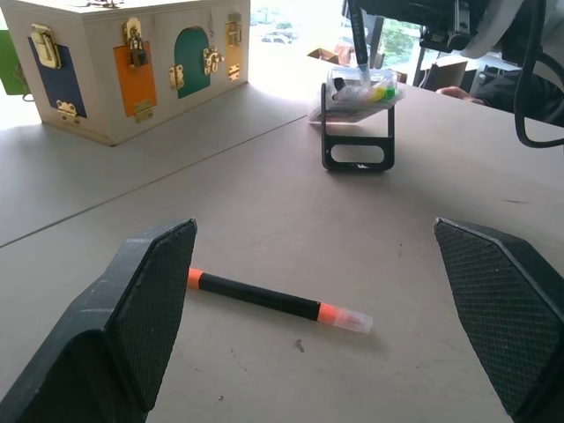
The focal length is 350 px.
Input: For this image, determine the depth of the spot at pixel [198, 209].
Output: About 29.0cm.
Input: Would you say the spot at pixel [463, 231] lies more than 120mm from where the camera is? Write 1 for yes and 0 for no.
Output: 0
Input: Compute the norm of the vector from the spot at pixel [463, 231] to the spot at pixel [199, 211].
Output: About 23.2cm.
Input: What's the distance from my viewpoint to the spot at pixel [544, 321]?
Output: About 6.0cm.
